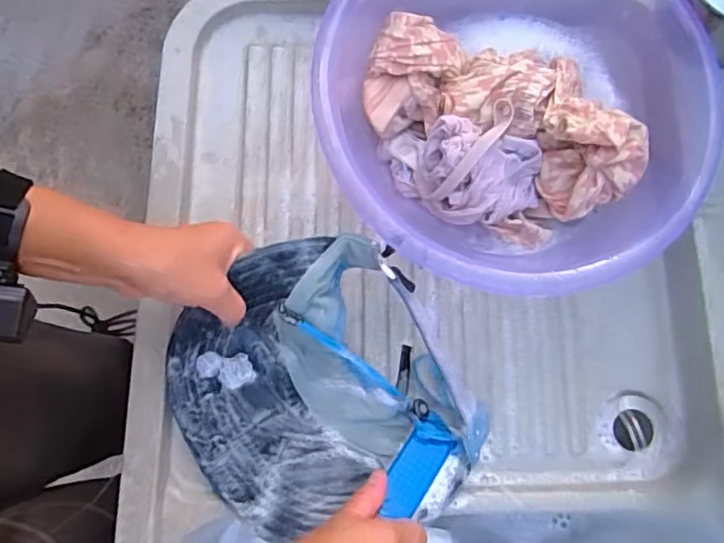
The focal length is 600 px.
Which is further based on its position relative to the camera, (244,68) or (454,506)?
(244,68)

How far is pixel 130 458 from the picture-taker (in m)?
0.484

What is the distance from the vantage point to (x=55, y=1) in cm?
143.2

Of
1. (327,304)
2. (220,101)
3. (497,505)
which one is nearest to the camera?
(327,304)

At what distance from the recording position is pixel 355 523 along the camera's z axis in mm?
425

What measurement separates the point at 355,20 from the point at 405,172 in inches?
5.47

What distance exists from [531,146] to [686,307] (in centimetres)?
20.5

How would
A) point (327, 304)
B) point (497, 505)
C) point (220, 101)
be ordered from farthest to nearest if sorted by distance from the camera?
point (220, 101) > point (497, 505) > point (327, 304)

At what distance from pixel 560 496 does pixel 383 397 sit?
16.7 cm

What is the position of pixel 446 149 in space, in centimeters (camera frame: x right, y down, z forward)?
(6.8, -9.8, 46.9)

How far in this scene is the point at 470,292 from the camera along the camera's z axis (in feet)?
1.752

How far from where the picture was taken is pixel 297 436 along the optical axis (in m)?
0.501

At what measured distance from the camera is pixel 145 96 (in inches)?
54.59

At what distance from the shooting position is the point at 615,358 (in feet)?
1.748

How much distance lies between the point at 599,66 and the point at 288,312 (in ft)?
1.208

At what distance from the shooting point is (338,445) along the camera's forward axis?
1.640ft

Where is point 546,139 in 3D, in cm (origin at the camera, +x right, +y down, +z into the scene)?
(15.8, -11.3, 49.7)

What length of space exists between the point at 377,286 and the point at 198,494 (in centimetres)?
22.1

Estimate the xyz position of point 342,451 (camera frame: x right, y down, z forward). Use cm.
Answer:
(-1.5, 14.5, 49.9)

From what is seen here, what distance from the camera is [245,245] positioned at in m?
0.449

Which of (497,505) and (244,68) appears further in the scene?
(244,68)

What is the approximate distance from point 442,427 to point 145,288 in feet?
0.837

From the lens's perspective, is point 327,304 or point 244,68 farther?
point 244,68
